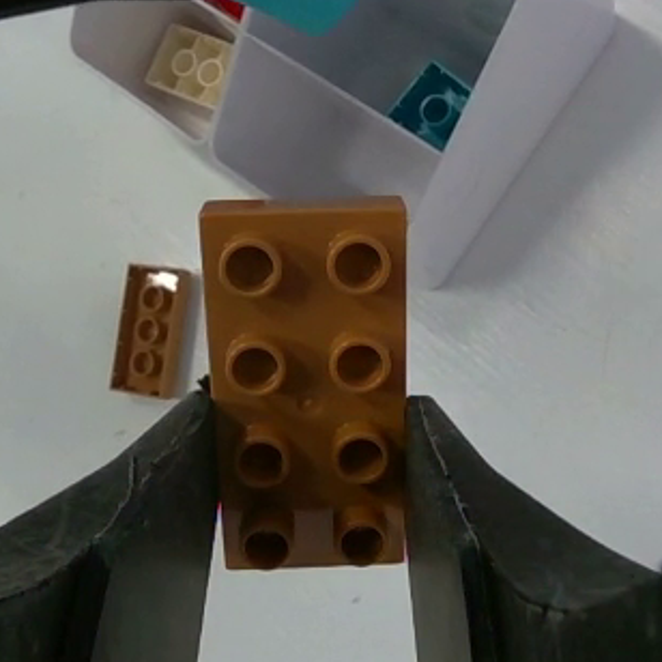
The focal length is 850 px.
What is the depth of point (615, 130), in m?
0.347
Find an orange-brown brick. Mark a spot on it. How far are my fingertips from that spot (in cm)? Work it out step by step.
Where the fingertips would meet: at (311, 413), depth ~ 14.9 cm
Orange-brown brick: at (304, 364), depth ~ 13.3 cm
Ahead = object depth - fingertip depth = 13.3 - 14.9 = -1.6 cm
Right of the fingertips ~ -0.1 cm
Down from the fingertips ~ -1.0 cm
Total distance = sqrt(ahead**2 + right**2 + down**2) = sqrt((-1.6)**2 + (-0.1)**2 + (-1.0)**2) = 1.9 cm
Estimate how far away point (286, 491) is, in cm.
13.8
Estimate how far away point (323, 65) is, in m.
0.361
